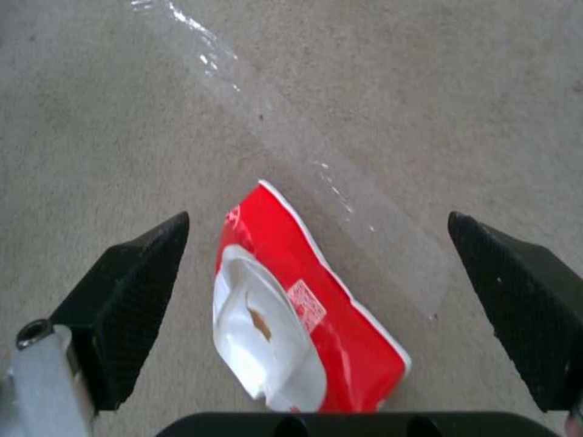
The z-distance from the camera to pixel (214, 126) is 29.7 centimetres.
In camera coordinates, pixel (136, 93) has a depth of 31.1 centimetres.
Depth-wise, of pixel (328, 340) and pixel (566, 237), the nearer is pixel (328, 340).
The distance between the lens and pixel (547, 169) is 27.8 centimetres.
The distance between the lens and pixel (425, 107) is 30.2 centimetres.
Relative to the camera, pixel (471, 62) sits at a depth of 32.0 centimetres.
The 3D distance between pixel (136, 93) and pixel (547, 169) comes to 41.0 centimetres.
